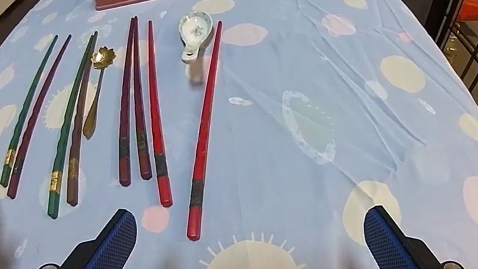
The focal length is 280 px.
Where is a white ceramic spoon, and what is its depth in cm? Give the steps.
Pixel: (194, 32)
Endpoints: (180, 38), (210, 35)
Size in the image = sqrt((210 - 180)^2 + (38 - 35)^2) = 30 px
Real size ≈ 3.1 cm
Distance from the camera = focal length * real size / size in the image = 280 * 3.1 / 30 = 28.9 cm
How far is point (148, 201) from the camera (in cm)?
17.9
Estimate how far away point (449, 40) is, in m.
0.928
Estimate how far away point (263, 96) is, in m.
0.233
